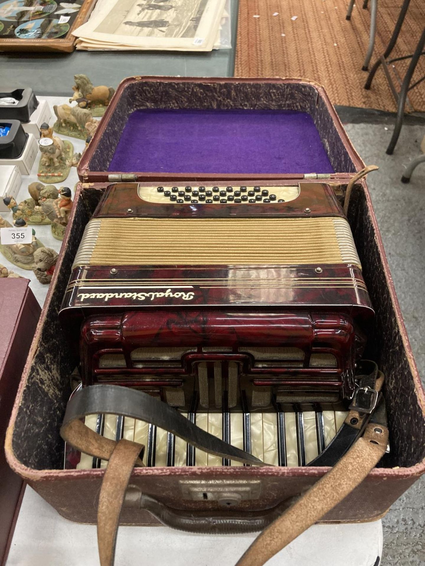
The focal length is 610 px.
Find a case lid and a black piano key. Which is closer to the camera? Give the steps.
Case lid: at (219, 133), depth ≈ 99.0 cm
Black piano key: at (226, 424), depth ≈ 69.9 cm
Depths: 69.9 < 99.0
Answer: black piano key
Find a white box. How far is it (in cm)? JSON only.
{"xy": [38, 119], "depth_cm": 102.9}
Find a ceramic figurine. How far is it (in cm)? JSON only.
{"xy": [58, 212], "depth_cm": 84.4}
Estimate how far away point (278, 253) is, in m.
0.683
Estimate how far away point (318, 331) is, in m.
0.630
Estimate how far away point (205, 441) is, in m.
0.584
